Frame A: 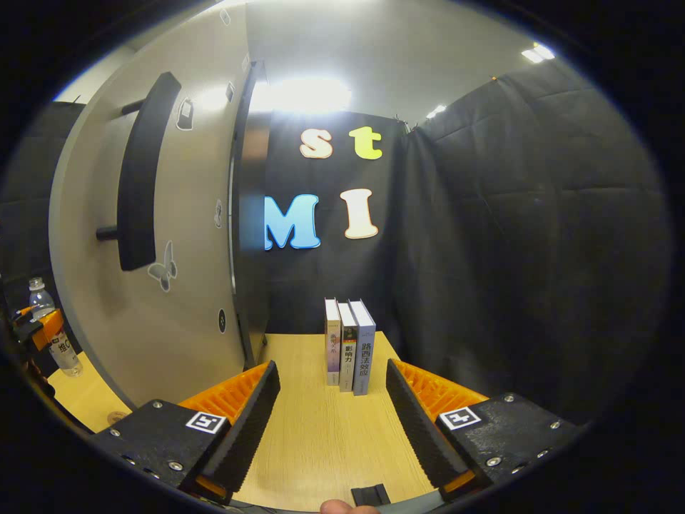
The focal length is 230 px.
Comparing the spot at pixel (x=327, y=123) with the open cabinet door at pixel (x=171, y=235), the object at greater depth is the spot at pixel (x=327, y=123).
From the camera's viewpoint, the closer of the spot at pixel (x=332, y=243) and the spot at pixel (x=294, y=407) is the spot at pixel (x=294, y=407).
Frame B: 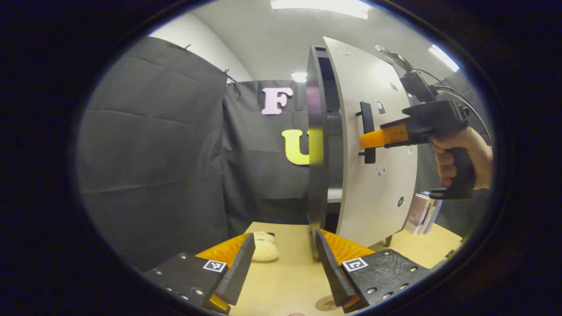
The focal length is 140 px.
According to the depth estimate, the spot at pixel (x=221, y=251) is 8.2 centimetres from the camera.
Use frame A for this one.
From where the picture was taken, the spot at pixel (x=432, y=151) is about 97.9 centimetres away.
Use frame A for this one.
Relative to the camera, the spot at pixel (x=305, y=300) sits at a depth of 95.7 centimetres.
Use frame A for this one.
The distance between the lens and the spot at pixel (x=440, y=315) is 83.9 centimetres.
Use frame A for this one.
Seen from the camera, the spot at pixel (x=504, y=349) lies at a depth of 54.9 centimetres.
